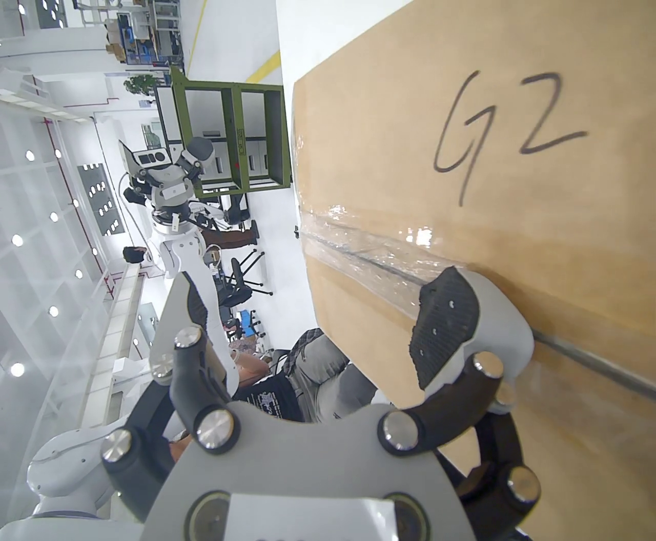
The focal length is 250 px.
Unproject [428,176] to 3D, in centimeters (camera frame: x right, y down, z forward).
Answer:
(4.6, -3.6, 9.9)

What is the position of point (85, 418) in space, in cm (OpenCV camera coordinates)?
(-403.9, 267.7, 396.5)

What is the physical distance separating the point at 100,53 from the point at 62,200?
321.7 centimetres

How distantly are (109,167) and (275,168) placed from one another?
572.2 cm

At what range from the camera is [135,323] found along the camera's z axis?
5219 millimetres

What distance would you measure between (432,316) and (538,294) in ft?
0.110

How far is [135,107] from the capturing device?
5055mm

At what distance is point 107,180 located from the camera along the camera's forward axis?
533.1 centimetres

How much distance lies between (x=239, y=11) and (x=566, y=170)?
335.1cm

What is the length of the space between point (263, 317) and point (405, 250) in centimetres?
418.6

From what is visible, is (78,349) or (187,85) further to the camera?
(78,349)

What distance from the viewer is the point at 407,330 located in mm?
145

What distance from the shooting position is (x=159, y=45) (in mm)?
4334

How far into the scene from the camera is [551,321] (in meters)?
0.072

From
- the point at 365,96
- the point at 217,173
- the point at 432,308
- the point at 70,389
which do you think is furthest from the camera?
the point at 70,389

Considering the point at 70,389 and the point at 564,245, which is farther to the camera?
the point at 70,389

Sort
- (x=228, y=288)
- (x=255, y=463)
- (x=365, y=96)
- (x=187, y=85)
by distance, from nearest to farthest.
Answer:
1. (x=255, y=463)
2. (x=365, y=96)
3. (x=187, y=85)
4. (x=228, y=288)

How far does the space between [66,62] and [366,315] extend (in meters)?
7.537

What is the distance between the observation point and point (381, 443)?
0.054m

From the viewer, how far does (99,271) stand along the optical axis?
5.696m

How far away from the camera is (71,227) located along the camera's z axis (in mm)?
5326

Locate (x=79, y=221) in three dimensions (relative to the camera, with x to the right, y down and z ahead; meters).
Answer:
(-5.536, -1.012, 5.421)

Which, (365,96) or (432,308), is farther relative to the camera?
(365,96)
